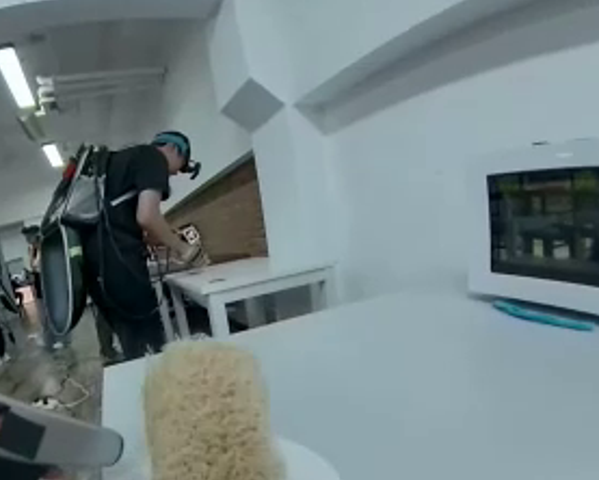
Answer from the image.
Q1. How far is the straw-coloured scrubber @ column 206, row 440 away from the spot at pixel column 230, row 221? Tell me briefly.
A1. Roughly 2.86 metres.

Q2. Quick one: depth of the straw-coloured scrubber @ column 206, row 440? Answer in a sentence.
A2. The depth is 0.09 metres.

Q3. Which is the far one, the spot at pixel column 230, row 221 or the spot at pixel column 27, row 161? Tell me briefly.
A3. The spot at pixel column 27, row 161, by depth.

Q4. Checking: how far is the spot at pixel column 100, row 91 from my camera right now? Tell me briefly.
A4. Roughly 3.12 metres.

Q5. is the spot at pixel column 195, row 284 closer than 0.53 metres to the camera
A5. no

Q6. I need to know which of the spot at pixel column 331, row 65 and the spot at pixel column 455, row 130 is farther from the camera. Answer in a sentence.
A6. The spot at pixel column 331, row 65 is the farther one.

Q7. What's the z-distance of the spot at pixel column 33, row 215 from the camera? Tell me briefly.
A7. Depth: 4.38 metres.

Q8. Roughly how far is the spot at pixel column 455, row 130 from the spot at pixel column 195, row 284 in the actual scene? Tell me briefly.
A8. 1.07 metres

